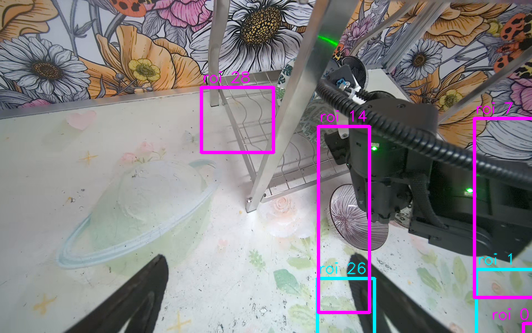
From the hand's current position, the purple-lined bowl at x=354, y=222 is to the right.
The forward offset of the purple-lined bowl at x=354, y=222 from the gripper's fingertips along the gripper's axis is 22.3 cm.
